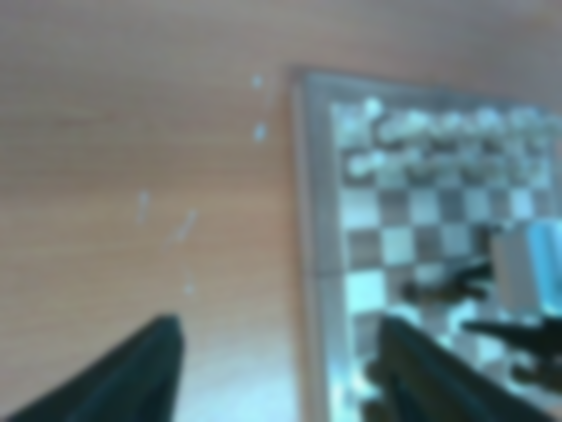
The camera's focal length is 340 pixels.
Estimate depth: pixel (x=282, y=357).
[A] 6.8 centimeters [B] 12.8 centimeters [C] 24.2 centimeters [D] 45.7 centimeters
C
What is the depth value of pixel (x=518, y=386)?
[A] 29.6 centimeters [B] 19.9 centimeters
A
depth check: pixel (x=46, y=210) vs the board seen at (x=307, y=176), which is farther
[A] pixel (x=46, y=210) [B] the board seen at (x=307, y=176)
B
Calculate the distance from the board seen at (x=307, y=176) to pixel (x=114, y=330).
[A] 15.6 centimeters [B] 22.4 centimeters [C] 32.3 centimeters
A
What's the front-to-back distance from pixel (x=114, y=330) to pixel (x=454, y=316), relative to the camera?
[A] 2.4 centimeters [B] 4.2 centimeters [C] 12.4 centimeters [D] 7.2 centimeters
D
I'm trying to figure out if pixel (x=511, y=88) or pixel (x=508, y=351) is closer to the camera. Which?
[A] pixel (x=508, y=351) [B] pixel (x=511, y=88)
A
